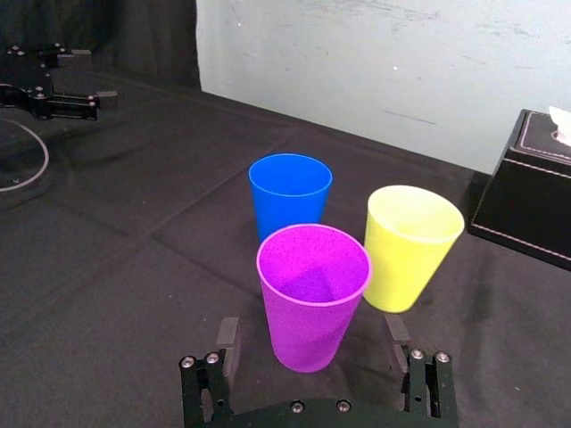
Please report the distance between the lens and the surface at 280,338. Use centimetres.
Approx. 21 cm.
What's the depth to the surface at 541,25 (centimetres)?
Approx. 55 cm.
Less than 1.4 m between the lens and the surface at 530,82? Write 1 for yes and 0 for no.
1
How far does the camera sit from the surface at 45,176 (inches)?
Approx. 16 in.
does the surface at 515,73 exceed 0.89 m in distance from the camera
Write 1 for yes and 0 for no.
0
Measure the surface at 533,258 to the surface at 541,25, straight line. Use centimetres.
Approx. 44 cm.
